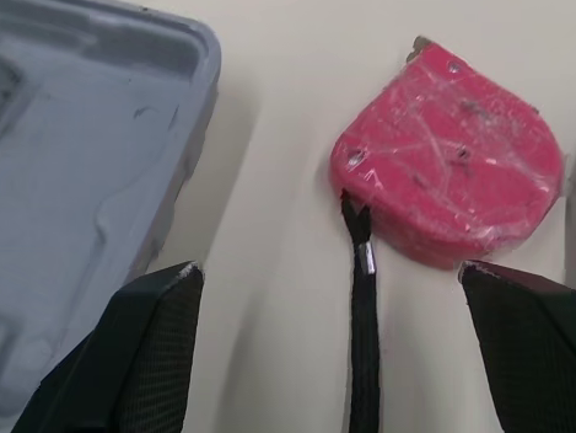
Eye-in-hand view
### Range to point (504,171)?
About 13.8 centimetres.

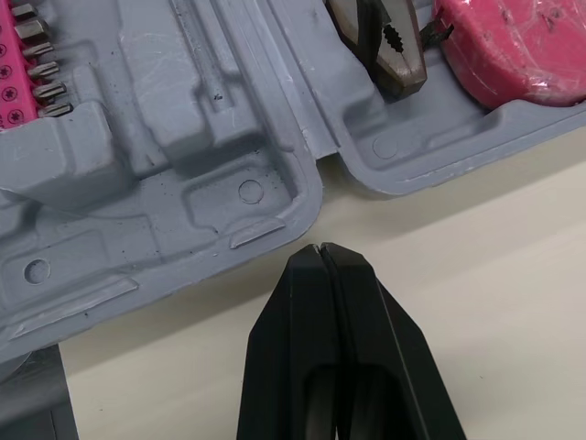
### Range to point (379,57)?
About 11.1 centimetres.

